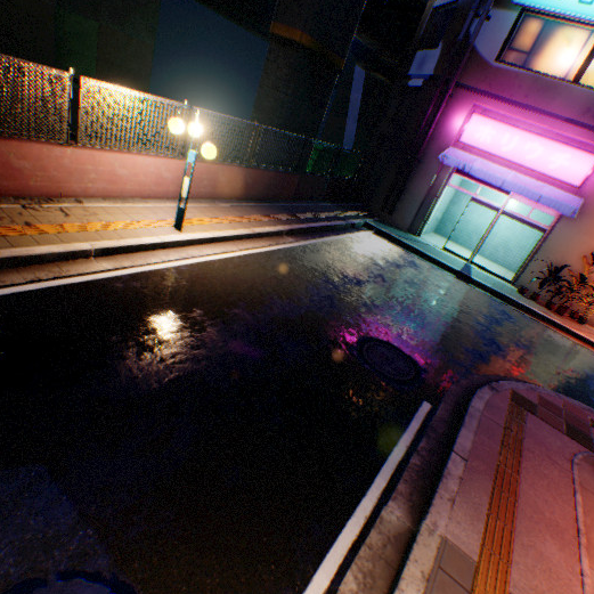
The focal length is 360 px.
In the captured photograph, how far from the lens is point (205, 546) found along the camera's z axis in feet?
10.2

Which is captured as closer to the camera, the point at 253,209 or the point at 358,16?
the point at 253,209

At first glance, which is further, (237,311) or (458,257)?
(458,257)

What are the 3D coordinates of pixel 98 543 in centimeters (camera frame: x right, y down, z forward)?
(-157, 195, 289)

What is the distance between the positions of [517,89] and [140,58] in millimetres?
18460

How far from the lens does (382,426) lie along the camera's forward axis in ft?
16.8

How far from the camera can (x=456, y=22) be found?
13601 millimetres

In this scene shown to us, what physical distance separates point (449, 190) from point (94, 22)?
1839cm

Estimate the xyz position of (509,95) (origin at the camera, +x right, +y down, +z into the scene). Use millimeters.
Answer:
(7616, -7221, 13053)

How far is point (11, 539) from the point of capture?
2.74m

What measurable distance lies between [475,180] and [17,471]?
16.1 meters

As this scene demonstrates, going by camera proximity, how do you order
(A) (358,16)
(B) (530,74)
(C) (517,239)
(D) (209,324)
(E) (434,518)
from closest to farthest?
(E) (434,518)
(D) (209,324)
(B) (530,74)
(A) (358,16)
(C) (517,239)

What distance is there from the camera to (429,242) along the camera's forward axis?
53.1 feet

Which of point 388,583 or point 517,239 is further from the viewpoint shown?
point 517,239

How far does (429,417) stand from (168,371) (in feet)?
13.1

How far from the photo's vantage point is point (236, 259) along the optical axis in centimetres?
830

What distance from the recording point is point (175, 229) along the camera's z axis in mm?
8020

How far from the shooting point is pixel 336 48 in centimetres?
1376

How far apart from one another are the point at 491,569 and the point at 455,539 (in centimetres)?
40

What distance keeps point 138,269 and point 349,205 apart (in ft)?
40.3

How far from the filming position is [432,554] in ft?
11.4

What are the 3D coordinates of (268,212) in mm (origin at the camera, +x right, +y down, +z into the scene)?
(-880, -2636, 11550)

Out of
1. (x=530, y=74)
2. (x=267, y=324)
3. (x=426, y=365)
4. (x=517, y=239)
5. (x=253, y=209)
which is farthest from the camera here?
(x=517, y=239)
